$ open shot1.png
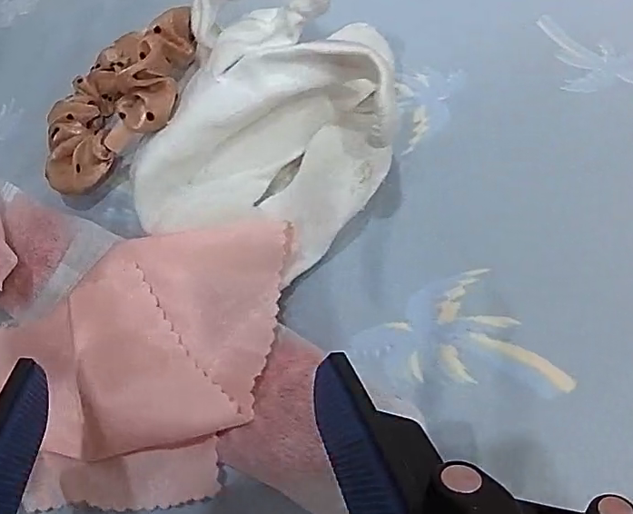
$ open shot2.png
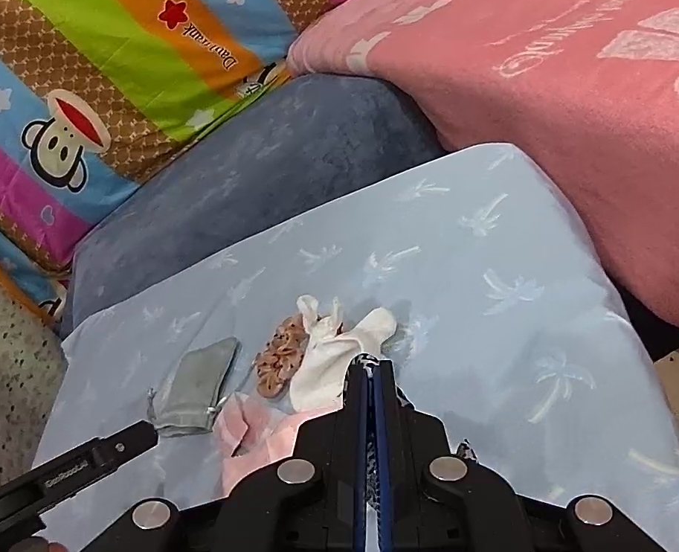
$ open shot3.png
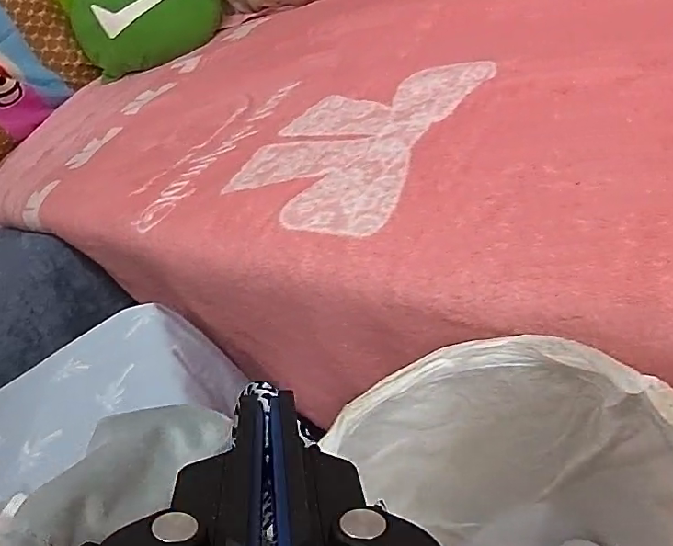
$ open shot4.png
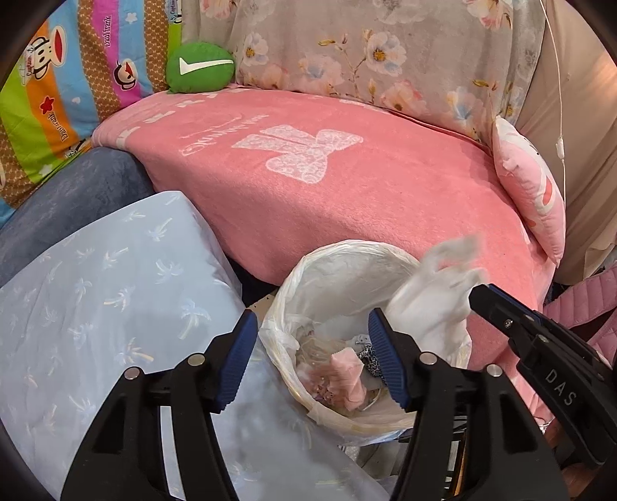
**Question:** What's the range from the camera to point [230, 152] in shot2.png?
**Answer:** about 87.5 cm

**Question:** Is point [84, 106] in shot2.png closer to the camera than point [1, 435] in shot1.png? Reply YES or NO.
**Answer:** NO

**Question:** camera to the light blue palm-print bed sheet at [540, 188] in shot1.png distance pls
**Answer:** about 16.3 cm

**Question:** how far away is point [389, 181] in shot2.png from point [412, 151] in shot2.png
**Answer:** about 32.9 cm

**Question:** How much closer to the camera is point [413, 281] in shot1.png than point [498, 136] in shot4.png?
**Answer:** 31.7 cm

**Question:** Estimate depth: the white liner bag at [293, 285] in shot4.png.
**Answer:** about 27.3 cm

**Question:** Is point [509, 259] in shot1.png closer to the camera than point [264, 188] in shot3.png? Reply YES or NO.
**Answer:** YES

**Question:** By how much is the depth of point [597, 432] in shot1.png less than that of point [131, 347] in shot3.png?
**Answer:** 38.5 cm

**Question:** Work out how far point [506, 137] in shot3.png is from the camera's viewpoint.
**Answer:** about 44.9 cm

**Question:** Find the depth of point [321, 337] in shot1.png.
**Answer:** about 14.7 cm

